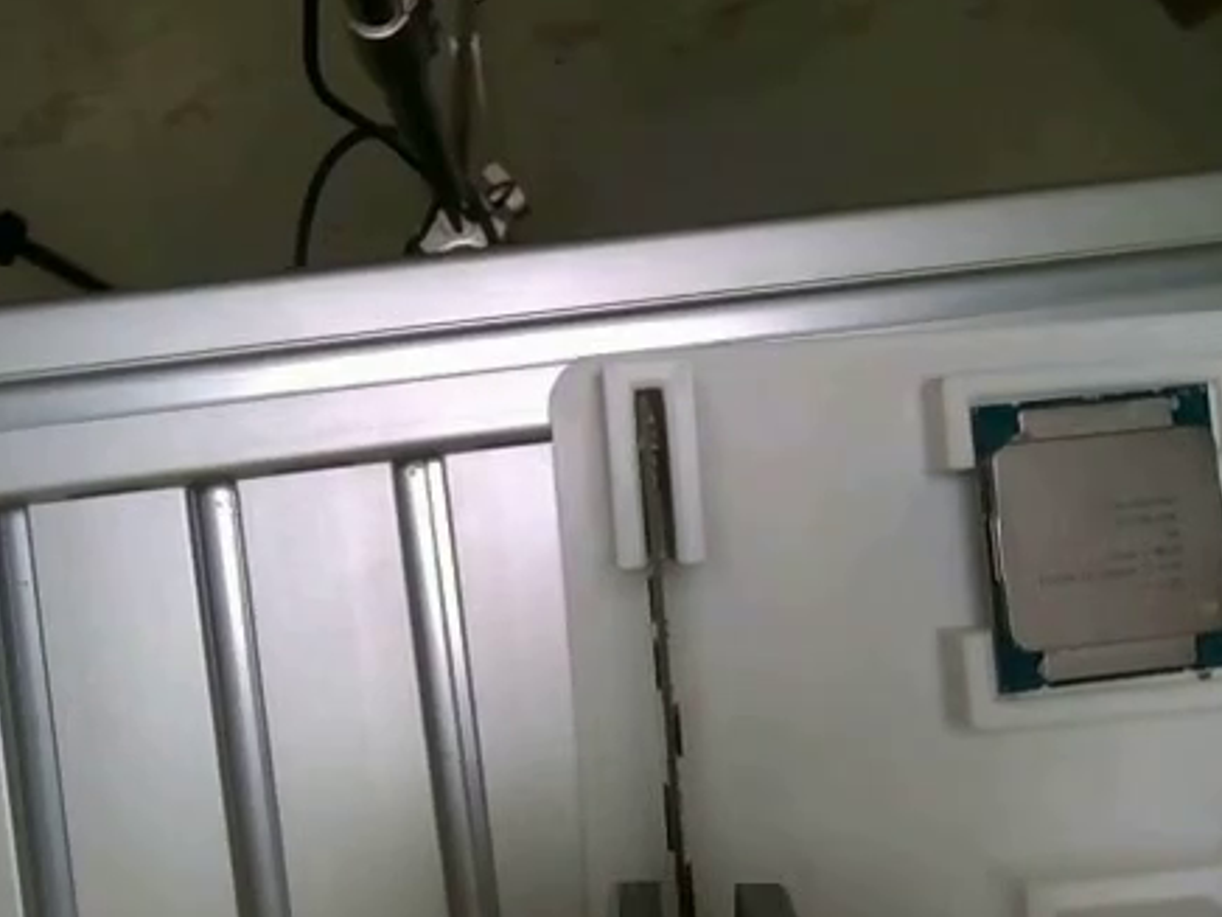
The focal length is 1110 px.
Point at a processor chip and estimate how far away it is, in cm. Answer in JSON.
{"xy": [1105, 506], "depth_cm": 19.8}
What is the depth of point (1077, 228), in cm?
22.1
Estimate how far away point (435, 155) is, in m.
0.537
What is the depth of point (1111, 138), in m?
1.103
